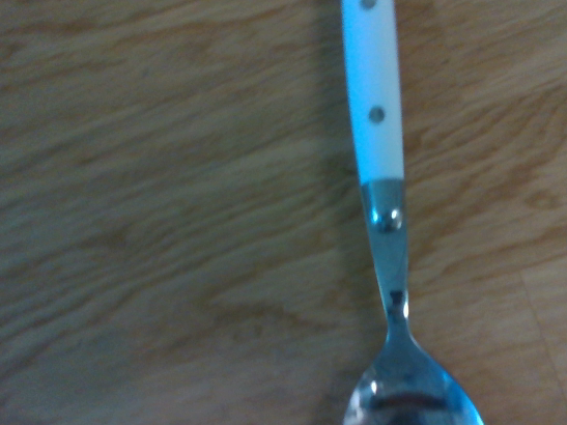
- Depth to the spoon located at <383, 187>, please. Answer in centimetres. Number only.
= 18.5
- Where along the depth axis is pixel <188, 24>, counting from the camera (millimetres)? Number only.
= 211
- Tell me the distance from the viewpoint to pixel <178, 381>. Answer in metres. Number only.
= 0.197
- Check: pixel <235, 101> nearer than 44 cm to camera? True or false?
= true
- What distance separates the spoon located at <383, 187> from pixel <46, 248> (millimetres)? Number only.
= 109
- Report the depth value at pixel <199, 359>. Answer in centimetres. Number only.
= 19.7
